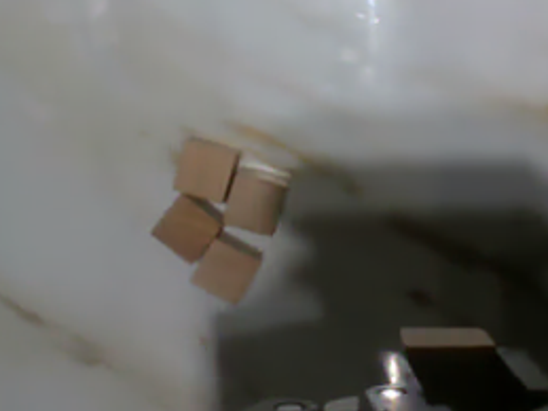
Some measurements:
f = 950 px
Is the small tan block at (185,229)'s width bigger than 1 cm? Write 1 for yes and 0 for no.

1

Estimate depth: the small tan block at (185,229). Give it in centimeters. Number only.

35.2

